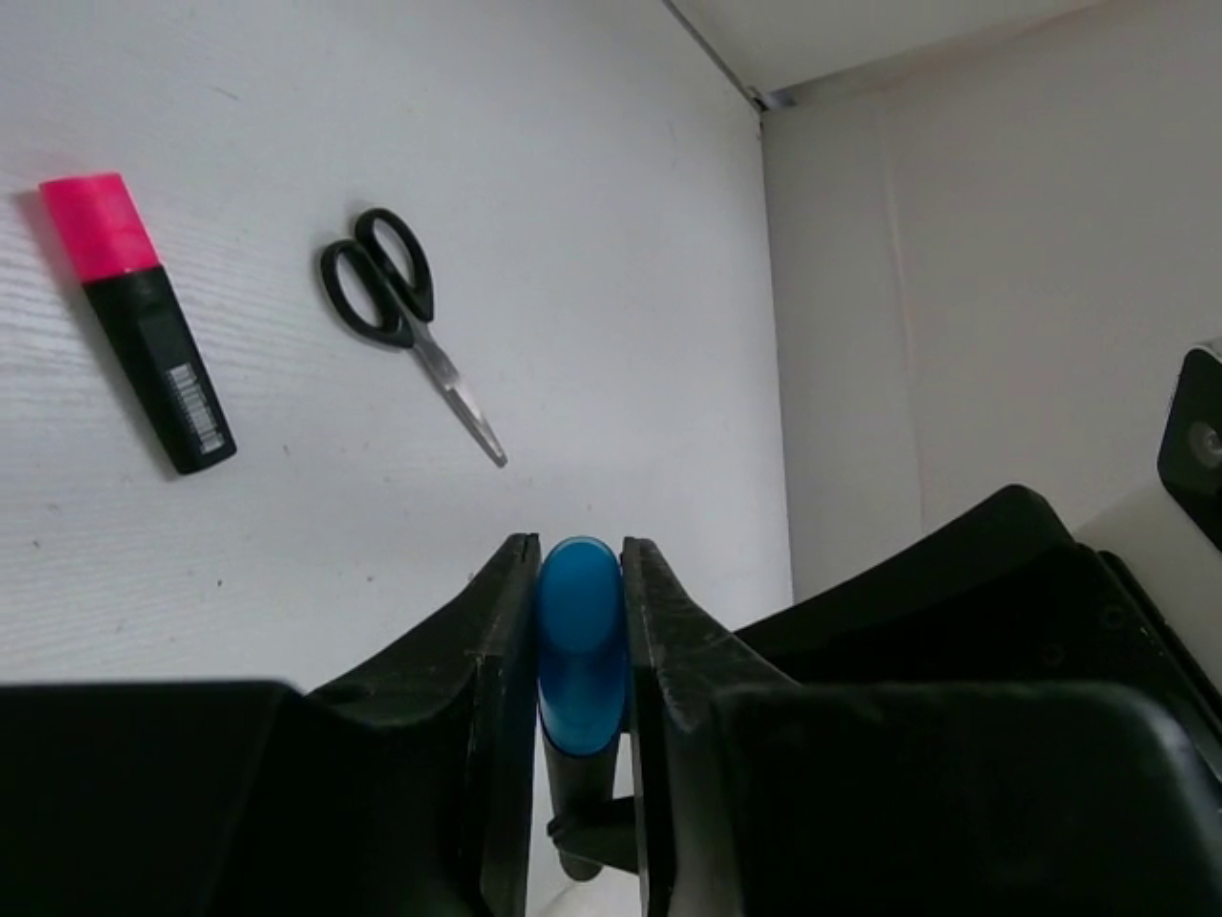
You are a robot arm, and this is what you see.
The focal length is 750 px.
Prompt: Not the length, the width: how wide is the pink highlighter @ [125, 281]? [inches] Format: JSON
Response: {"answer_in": 1.0}

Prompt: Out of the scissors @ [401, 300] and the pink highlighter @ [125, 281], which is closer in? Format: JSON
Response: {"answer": "pink highlighter"}

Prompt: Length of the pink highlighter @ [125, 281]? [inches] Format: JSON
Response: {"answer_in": 4.0}

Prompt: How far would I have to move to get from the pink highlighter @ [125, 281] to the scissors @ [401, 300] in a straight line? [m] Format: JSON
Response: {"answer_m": 0.140}

